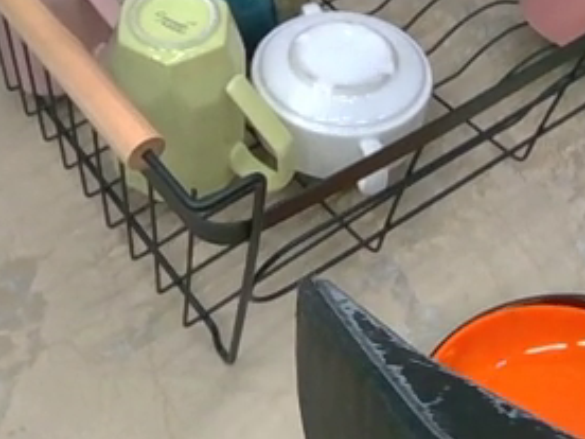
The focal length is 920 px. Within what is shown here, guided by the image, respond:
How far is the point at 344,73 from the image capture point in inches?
21.16

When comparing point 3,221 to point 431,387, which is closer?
point 431,387

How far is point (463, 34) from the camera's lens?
0.674 meters

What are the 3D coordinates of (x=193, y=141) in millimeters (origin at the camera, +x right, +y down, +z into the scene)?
(-55, -44, 503)

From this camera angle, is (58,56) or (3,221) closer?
(58,56)

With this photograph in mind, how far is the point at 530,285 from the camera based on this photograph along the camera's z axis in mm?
562

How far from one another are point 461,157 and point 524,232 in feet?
0.208

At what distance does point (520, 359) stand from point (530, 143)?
168 mm

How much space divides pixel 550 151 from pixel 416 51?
11.9 cm

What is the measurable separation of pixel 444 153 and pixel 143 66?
9.07 inches

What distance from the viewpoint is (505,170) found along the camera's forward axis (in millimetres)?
609

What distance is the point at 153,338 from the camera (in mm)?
522

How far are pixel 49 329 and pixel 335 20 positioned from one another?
0.841 feet

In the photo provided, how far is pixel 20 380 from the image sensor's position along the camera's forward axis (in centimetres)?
50.1

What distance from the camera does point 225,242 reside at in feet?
1.284

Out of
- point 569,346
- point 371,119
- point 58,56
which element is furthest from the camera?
point 371,119

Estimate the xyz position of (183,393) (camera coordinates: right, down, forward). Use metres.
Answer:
(-0.061, 0.094, 0.506)

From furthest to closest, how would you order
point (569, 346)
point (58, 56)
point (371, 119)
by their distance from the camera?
point (371, 119) → point (569, 346) → point (58, 56)

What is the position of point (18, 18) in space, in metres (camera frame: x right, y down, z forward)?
(-0.121, -0.088, 0.386)

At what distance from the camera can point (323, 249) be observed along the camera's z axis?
0.565 metres

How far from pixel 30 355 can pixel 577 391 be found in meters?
0.287

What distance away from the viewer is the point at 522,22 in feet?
2.245

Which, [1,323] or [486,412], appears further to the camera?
[1,323]
